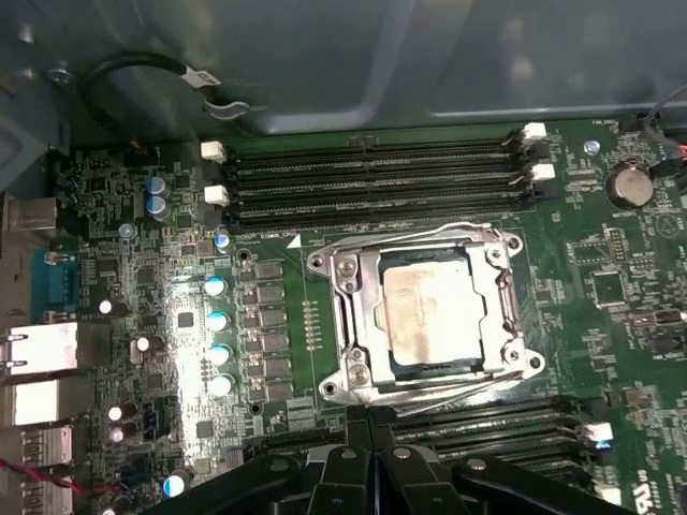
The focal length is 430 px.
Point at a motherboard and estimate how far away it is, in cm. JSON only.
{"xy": [234, 263], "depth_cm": 18.8}
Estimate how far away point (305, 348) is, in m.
0.184
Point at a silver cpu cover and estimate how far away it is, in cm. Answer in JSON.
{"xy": [427, 327], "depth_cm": 18.4}
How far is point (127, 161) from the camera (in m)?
0.192
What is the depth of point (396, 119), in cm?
20.3
